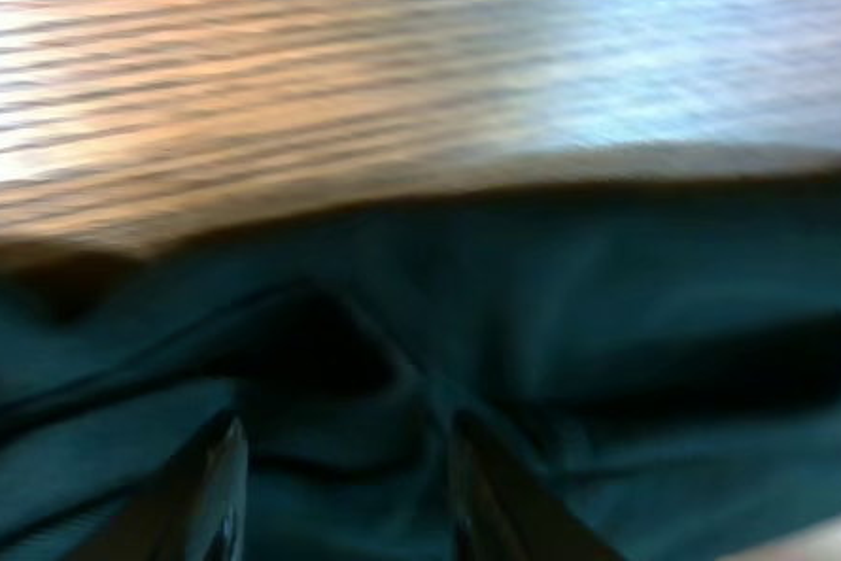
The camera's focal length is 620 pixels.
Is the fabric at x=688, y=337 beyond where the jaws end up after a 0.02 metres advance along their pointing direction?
Yes.
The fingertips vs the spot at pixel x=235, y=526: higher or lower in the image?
Higher.
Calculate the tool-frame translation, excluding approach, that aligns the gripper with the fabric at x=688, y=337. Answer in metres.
0.088 to the right, 0.024 down
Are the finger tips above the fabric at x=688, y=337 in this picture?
No.
